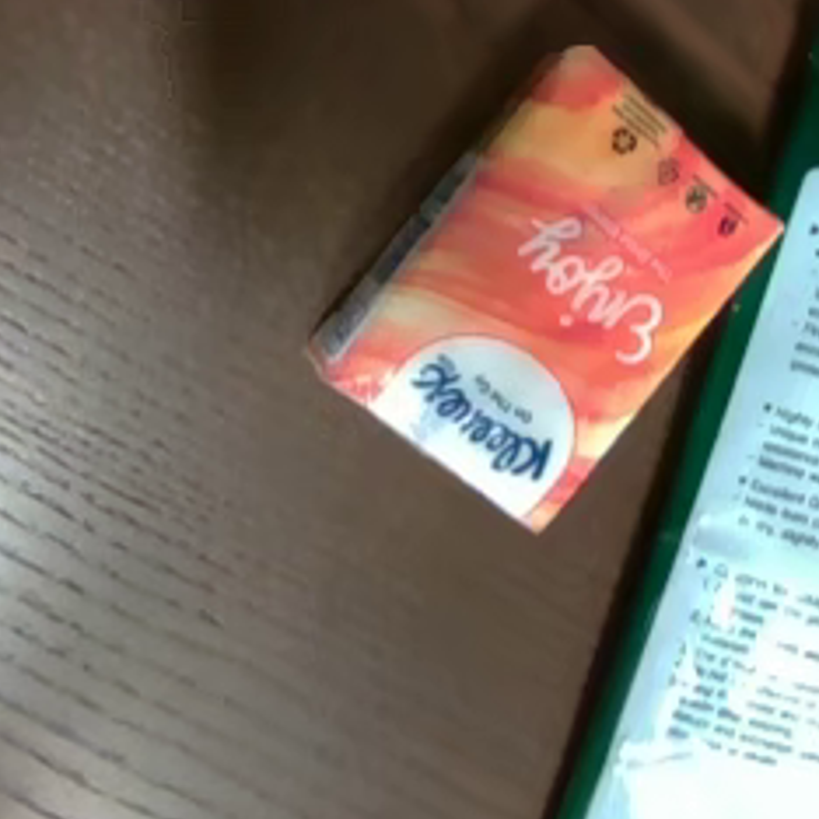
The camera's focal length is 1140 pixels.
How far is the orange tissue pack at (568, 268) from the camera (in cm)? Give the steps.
Real span ≈ 7.4 cm
Endpoints: (415, 445), (685, 133)
Span in pixels = sqrt((685 - 415)^2 + (445 - 133)^2) = 413 px
Distance = focal length * real span / span in pixels = 1140 * 7.4 / 413 = 20.4 cm
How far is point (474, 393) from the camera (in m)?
0.203
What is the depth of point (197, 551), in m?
0.227
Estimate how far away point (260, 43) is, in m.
0.213
